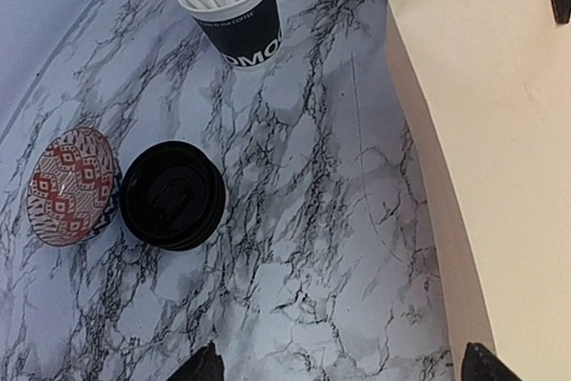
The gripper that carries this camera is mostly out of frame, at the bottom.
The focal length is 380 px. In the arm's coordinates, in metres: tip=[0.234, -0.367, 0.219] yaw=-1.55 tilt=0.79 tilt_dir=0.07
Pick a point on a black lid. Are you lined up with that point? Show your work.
Black lid: pixel (171, 189)
Spot straight below the gripper: (357, 327)
Gap right in the picture: about -0.157 m
Gap up in the picture: about 0.112 m
Picture right, in the arm's axes = (cos(yaw), sin(yaw)) = (cos(-1.55), sin(-1.55)) = (0.021, -1.000)
Picture up, in the arm's axes = (-sin(yaw), cos(yaw)) = (1.000, 0.021)
Move = gap right * picture right + gap up * picture up = -0.157 * (0.021, -1.000) + 0.112 * (1.000, 0.021) = (0.109, 0.159) m
Goal = tip + move = (0.234, -0.367) + (0.109, 0.159) = (0.343, -0.208) m
Distance to move = sqrt(0.109^2 + 0.159^2) = 0.193 m
Lined up (within 0.02 m)? 0.193 >= 0.02, so no
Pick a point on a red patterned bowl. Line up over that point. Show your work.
Red patterned bowl: pixel (72, 202)
Spot straight below the gripper: (357, 327)
Gap right in the picture: about -0.292 m
Gap up in the picture: about 0.107 m
Picture right, in the arm's axes = (cos(yaw), sin(yaw)) = (cos(-1.55), sin(-1.55)) = (0.021, -1.000)
Picture up, in the arm's axes = (-sin(yaw), cos(yaw)) = (1.000, 0.021)
Move = gap right * picture right + gap up * picture up = -0.292 * (0.021, -1.000) + 0.107 * (1.000, 0.021) = (0.101, 0.294) m
Goal = tip + move = (0.234, -0.367) + (0.101, 0.294) = (0.335, -0.073) m
Distance to move = sqrt(0.101^2 + 0.294^2) = 0.311 m
Lined up before the move (within 0.02 m)? 0.311 >= 0.02, so no
